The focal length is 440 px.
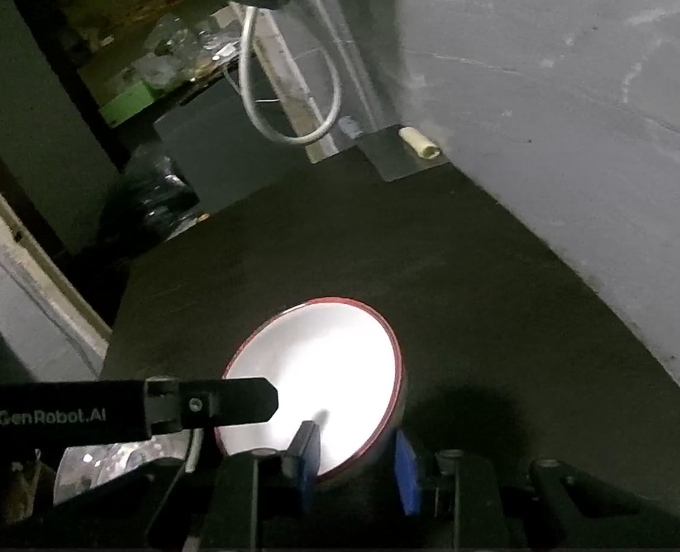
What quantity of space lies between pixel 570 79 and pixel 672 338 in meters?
0.154

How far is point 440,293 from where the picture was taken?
34.1 centimetres

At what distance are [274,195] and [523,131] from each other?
406 mm

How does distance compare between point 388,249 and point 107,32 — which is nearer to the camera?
point 388,249

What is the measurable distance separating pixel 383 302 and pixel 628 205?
209mm

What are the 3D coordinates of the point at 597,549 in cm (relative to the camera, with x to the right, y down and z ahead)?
(3.7, 3.8, 4.7)

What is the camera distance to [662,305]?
199 millimetres

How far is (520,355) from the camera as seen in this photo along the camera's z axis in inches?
10.44

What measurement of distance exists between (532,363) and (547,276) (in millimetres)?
82

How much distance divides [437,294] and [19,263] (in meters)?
1.016

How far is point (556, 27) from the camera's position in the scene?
0.187 metres

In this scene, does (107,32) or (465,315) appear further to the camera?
(107,32)

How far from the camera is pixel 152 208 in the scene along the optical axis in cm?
170.5

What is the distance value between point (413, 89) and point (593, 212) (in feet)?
1.060

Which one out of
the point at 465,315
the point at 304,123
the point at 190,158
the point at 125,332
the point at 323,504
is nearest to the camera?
the point at 323,504

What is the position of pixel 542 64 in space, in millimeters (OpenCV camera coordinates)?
(115, -128, 220)

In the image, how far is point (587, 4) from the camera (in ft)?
0.502

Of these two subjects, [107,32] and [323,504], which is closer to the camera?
[323,504]

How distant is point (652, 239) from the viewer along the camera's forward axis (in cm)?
19.1

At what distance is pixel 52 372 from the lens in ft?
3.418

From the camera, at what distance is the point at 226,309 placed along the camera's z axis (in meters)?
0.453

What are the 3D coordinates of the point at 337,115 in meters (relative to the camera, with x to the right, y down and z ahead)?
(-0.007, -0.300, 0.793)

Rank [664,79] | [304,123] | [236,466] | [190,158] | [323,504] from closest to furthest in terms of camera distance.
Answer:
1. [236,466]
2. [664,79]
3. [323,504]
4. [304,123]
5. [190,158]
